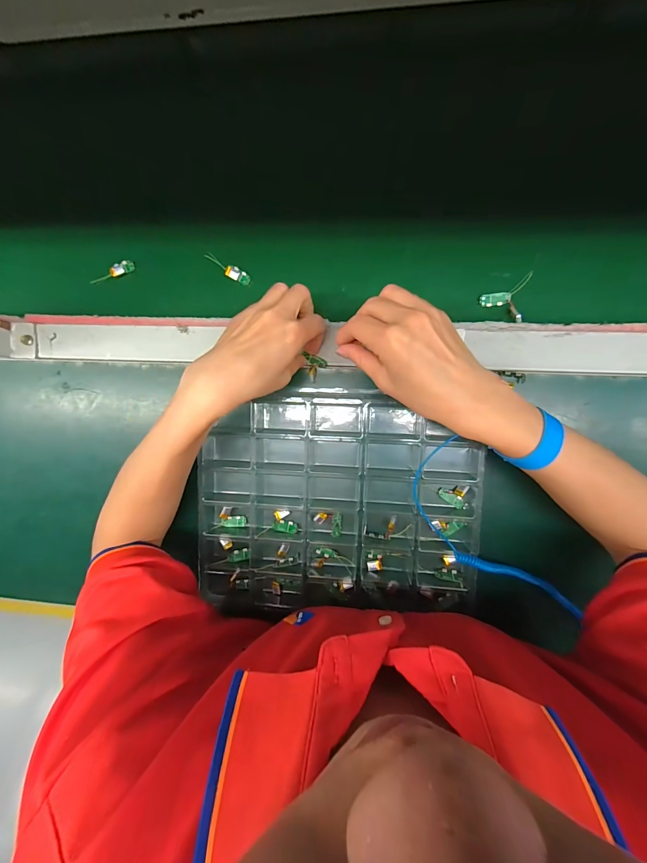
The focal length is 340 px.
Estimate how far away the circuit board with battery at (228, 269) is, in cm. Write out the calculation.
Opposite edges: (204, 257), (250, 280)
True span ≈ 5.6 cm
Span in pixels = sqrt((250 - 204)^2 + (280 - 257)^2) = 51 px
Distance from the camera = focal length * true span / span in pixels = 340 * 5.6 / 51 = 37.3 cm
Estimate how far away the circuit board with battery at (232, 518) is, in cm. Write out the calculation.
Opposite edges: (218, 517), (247, 517)
True span ≈ 3.2 cm
Span in pixels = 247 - 218 = 29 px
Distance from the camera = focal length * true span / span in pixels = 340 * 3.2 / 29 = 37.5 cm
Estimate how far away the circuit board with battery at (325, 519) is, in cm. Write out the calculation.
Opposite edges: (313, 521), (342, 521)
True span ≈ 3.2 cm
Span in pixels = 342 - 313 = 29 px
Distance from the camera = focal length * true span / span in pixels = 340 * 3.2 / 29 = 37.5 cm
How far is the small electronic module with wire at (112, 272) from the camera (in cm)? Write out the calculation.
Opposite edges: (90, 282), (134, 263)
True span ≈ 5.4 cm
Span in pixels = sqrt((134 - 90)^2 + (282 - 263)^2) = 48 px
Distance from the camera = focal length * true span / span in pixels = 340 * 5.4 / 48 = 38.3 cm
